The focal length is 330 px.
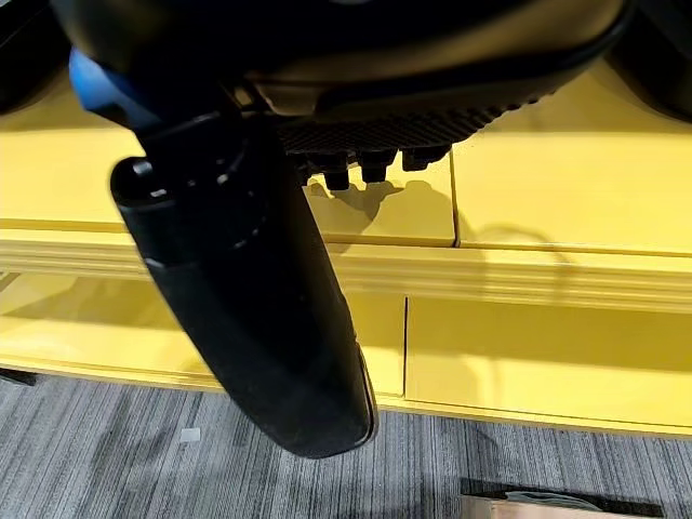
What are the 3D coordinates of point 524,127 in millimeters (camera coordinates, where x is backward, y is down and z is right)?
(-239, -100, 131)

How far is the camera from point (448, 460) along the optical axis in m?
0.617

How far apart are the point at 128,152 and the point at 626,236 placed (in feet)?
1.159

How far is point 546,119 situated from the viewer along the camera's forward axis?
0.242m

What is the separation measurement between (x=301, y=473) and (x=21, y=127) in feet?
2.162

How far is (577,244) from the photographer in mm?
180

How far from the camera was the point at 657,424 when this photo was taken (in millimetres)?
456

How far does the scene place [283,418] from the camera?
0.091m

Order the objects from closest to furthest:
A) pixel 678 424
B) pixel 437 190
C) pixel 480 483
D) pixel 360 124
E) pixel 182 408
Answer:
pixel 360 124 < pixel 437 190 < pixel 678 424 < pixel 480 483 < pixel 182 408

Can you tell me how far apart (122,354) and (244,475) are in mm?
325

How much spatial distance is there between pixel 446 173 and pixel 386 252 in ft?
0.219

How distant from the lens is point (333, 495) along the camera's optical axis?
604 millimetres

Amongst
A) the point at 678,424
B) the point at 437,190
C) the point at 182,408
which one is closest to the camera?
the point at 437,190

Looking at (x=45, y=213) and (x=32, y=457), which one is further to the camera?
(x=32, y=457)

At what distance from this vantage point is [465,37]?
52 mm

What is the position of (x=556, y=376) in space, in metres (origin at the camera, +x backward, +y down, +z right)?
(-0.505, 0.172, 0.328)

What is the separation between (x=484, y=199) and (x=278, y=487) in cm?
65.7

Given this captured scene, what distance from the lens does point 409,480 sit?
606mm

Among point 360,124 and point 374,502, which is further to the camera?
point 374,502

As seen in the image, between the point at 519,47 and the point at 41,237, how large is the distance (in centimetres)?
31.7

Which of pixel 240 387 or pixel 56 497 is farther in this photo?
pixel 56 497

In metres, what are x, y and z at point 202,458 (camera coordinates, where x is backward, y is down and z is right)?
(-0.658, 0.389, -0.283)

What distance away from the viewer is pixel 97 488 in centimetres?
64.5
